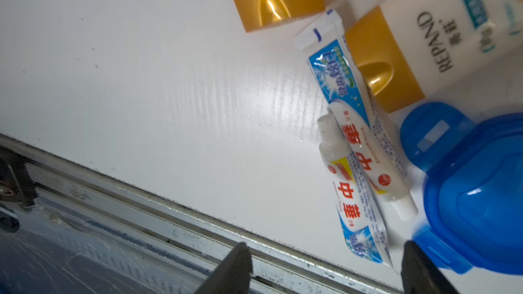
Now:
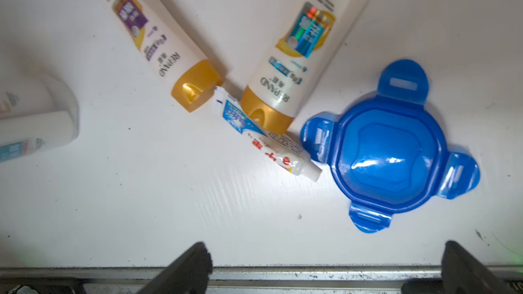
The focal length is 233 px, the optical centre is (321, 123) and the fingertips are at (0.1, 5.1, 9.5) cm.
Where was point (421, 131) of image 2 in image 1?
out of view
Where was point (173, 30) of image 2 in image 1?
out of view
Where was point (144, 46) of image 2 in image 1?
out of view
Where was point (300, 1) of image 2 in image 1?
out of view
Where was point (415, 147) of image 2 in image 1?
out of view
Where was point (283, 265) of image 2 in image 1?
[295, 248]
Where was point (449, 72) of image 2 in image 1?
out of view
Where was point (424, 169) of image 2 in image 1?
out of view
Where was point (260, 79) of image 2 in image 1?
[420, 13]
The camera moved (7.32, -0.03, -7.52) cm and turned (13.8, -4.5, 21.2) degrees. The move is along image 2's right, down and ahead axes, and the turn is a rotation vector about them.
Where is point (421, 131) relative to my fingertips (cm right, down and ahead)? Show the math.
Match in image 1: out of view, so can't triangulate
Depth by eye ≈ 16.7 cm
Right of the camera = (x − centre x) × depth ÷ focal length = (421 − 321) × 16.7 ÷ 233 = 7.2 cm
Down from the camera = (y − centre y) × depth ÷ focal length = (131 − 123) × 16.7 ÷ 233 = 0.6 cm
Offset = (right, down, depth) − fingertips = (7.2, 0.6, 16.7) − (0.1, 5.1, 9.5) = (7.1, -4.5, 7.2) cm
Between the fingers? no
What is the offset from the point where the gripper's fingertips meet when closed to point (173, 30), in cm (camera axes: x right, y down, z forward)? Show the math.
Match in image 1: out of view, so can't triangulate
Depth by eye ≈ 18.1 cm
Right of the camera ≈ -11.6 cm
Down from the camera ≈ -6.7 cm
Offset = (right, down, depth) − fingertips = (-11.6, -6.7, 18.1) − (0.1, 5.1, 9.5) = (-11.7, -11.8, 8.6) cm
Between the fingers? no
